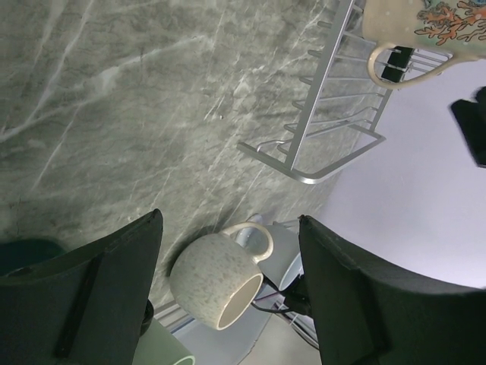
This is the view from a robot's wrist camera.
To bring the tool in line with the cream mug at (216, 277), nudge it left.
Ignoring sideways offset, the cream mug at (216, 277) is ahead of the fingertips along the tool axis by 4.0 cm.
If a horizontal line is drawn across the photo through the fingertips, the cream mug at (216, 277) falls below it.
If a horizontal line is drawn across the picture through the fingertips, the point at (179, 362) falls below it.
